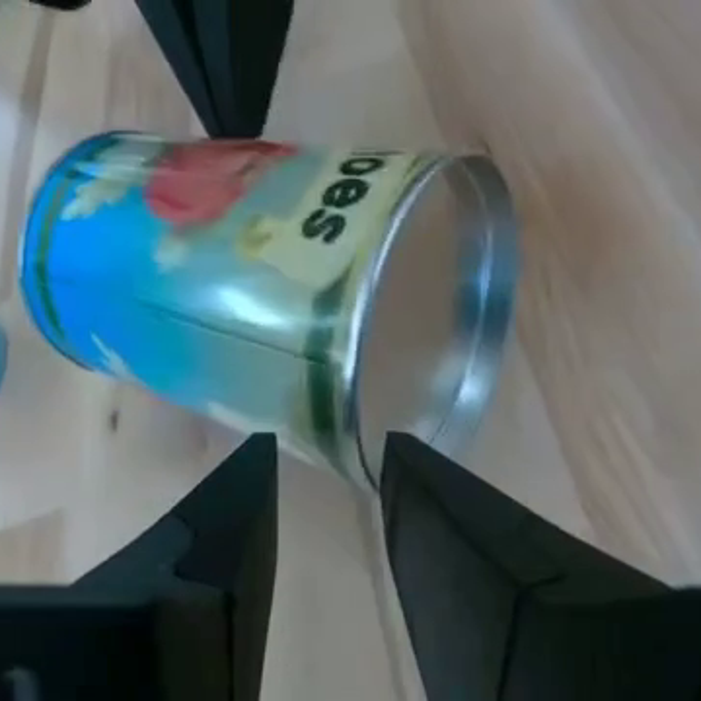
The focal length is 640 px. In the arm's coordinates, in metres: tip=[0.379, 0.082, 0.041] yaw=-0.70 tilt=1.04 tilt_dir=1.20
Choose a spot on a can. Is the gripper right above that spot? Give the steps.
Can: pixel (273, 279)
Going straight down, the gripper lands at: (329, 463)
Offset right in the image ≈ 0.001 m
Offset up in the image ≈ 0.025 m
Image right, in the arm's axes = (cos(yaw), sin(yaw)) = (cos(-0.70), sin(-0.70)) = (0.765, -0.644)
Image up, in the arm's axes = (-sin(yaw), cos(yaw)) = (0.644, 0.765)
Move = offset right · image right + offset up · image up = 0.001 · (0.765, -0.644) + 0.025 · (0.644, 0.765) = (0.017, 0.018) m
New position = tip + move = (0.379, 0.082) + (0.017, 0.018) = (0.396, 0.100) m
Length of the move = √(0.017² + 0.018²) = 0.025 m
Lined up (within 0.02 m)? 0.025 ≥ 0.02, so no
